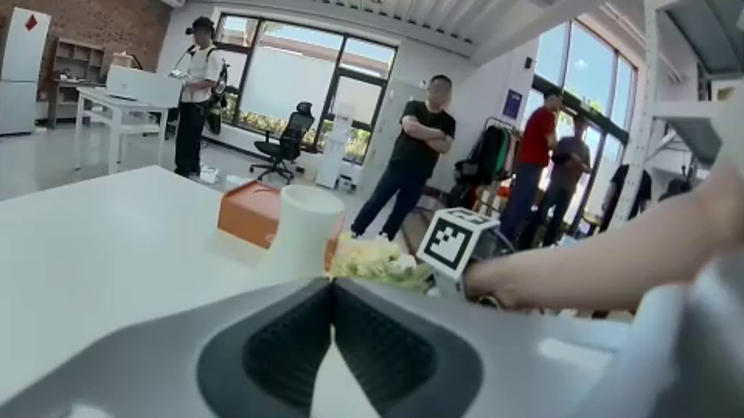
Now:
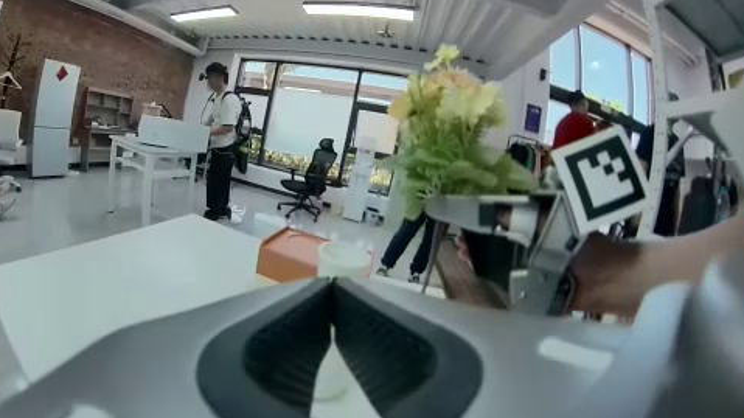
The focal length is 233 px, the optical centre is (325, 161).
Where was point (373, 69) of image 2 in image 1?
[359, 35]
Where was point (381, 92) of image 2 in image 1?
[364, 61]
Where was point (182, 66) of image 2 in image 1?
[158, 17]
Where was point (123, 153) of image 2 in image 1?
[92, 107]
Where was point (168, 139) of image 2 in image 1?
[137, 91]
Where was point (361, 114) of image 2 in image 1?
[341, 80]
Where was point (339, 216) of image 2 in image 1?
[312, 182]
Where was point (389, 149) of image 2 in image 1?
[366, 119]
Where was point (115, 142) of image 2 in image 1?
[83, 94]
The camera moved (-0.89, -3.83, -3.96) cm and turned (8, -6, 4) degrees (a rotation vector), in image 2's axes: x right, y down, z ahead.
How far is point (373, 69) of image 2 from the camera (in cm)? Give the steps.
Match in image 1: (359, 35)
Lens distortion: too large to triangulate
Estimated depth ≈ 389.4 cm
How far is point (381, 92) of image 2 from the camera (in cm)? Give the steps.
Match in image 1: (364, 61)
Lens distortion: small
Corrected for the turn = (364, 61) rotated by (-8, 6, -4) degrees = (381, 93)
Shift in y = 93 - 92 = 1 px, too small to triangulate
Estimated depth ≈ 394.2 cm
